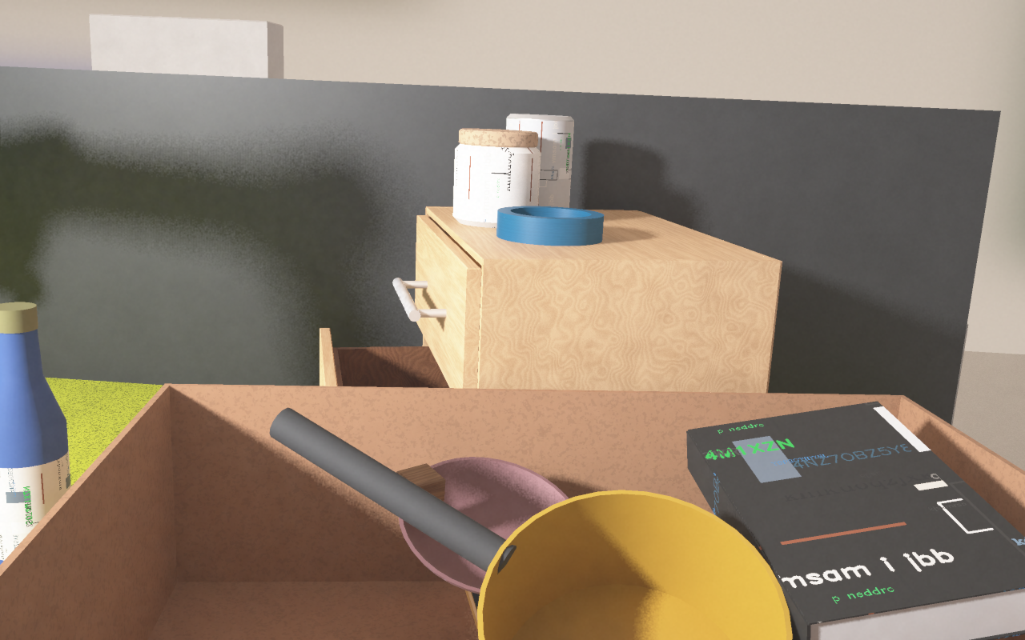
farthest of the bottle at (27, 430) and the jar at (494, 174)	the jar
the point at (671, 141) distance from the bottle at (27, 430)	30.6 inches
distance between the jar at (494, 174) and the point at (17, 518)	19.9 inches
